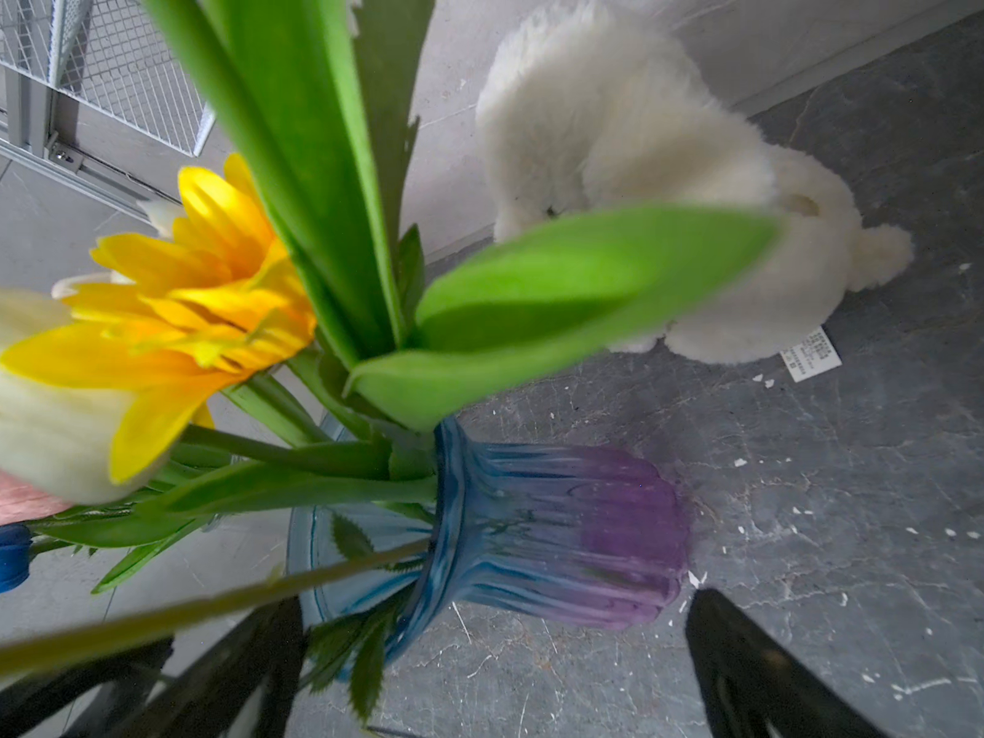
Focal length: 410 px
to point at the white plush toy how must the gripper move in left right and up down
=> right 5.6 centimetres and up 8.5 centimetres
hmm, the yellow flower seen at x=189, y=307... left of my hand or right?
=> left
remaining gripper advance to the yellow flower?
=> about 1.1 centimetres
wrist view, how much up or down to line the jaws with the yellow flower?
=> up 6.3 centimetres
